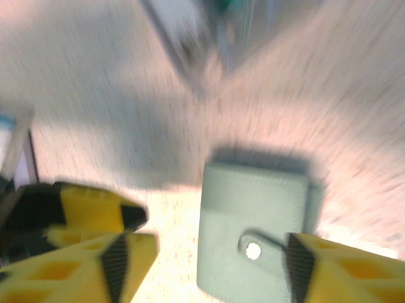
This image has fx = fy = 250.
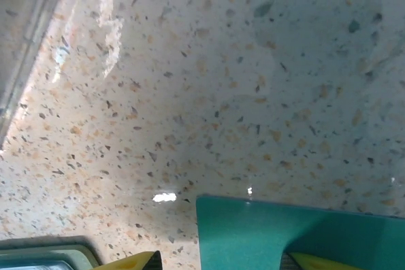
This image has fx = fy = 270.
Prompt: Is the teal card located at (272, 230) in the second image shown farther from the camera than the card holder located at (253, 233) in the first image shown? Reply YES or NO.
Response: NO.

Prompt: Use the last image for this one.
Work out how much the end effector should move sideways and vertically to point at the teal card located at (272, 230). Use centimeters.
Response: 1.6 right, then 1.4 up

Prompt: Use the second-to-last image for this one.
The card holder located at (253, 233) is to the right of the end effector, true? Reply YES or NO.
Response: YES.

